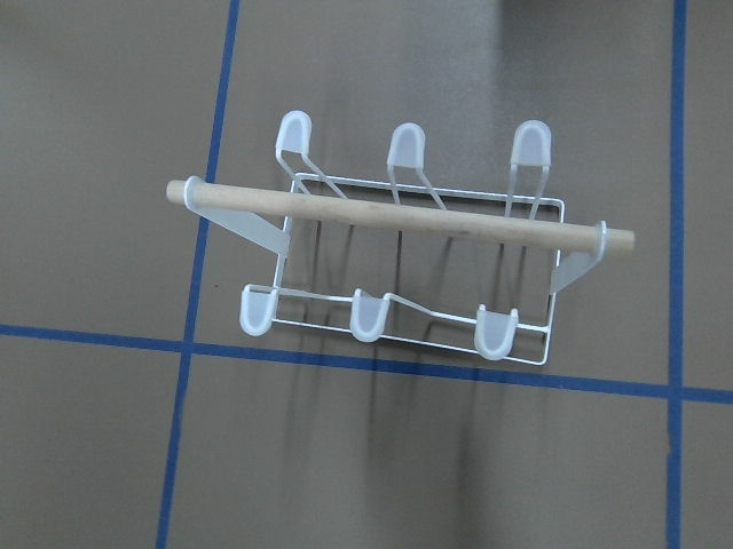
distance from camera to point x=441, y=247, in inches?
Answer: 17.4 inches
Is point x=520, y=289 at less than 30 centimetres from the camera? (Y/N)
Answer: N
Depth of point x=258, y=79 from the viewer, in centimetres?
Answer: 49.8 centimetres
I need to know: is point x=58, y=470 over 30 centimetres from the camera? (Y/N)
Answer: Y
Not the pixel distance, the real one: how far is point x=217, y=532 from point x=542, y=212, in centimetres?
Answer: 37.8 centimetres
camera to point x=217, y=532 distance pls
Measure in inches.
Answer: 17.4 inches
